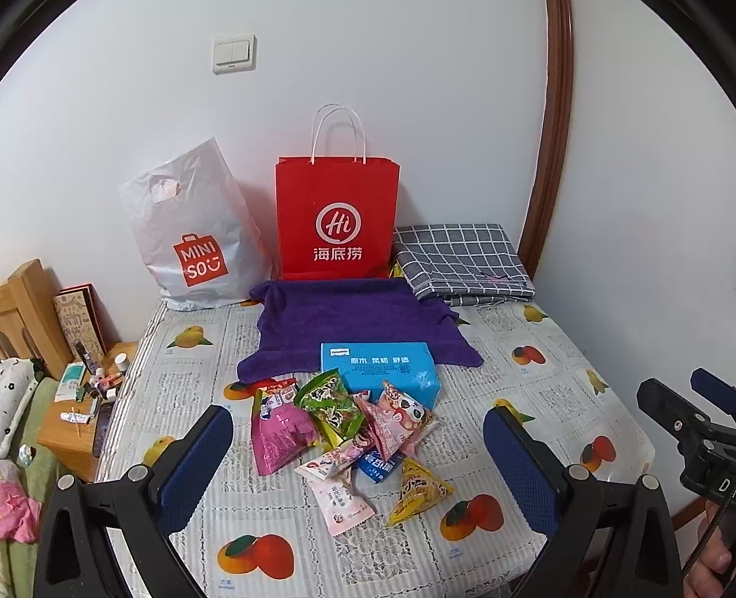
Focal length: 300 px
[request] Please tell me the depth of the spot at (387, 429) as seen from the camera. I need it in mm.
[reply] In camera coordinates, the spot at (387, 429) has a depth of 305 mm.
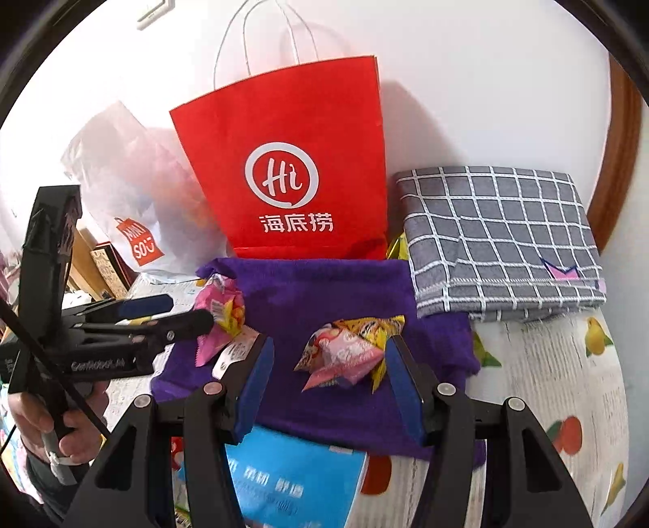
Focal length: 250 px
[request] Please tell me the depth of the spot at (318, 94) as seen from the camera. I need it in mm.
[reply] In camera coordinates, the spot at (318, 94) has a depth of 182 mm.
